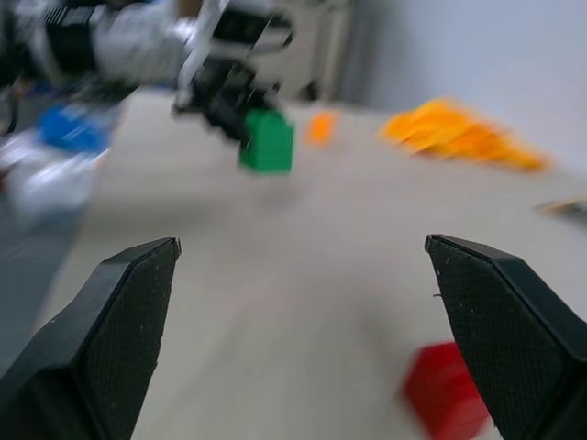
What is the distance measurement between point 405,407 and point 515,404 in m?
0.145

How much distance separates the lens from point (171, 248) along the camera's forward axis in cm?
9.5

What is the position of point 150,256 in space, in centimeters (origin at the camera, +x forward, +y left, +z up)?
(8.3, 3.2, -0.9)

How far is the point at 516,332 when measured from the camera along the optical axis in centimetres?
6.6

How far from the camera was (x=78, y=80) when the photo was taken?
34.1cm

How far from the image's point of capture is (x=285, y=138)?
0.993 ft

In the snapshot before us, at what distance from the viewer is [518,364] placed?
6.6cm

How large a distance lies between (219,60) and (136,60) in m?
0.090

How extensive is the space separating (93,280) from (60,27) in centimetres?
34.4

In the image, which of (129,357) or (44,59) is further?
(44,59)

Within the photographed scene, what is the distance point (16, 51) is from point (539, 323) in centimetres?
40.9

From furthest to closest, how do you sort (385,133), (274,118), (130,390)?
1. (385,133)
2. (274,118)
3. (130,390)

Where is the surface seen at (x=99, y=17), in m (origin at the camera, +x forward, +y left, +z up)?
(0.325, 0.172, 0.181)

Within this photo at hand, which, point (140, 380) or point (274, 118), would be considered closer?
point (140, 380)

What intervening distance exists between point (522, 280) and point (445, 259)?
0.025 metres

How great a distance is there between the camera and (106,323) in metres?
0.062

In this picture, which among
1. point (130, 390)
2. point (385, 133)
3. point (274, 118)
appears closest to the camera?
point (130, 390)

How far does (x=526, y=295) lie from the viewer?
0.066 m

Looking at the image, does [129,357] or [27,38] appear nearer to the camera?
[129,357]

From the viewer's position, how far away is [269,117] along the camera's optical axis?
29.0cm

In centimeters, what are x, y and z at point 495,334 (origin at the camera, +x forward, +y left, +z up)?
(7.2, -4.1, -2.3)

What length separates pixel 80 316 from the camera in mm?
61

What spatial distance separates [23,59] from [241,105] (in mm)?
196
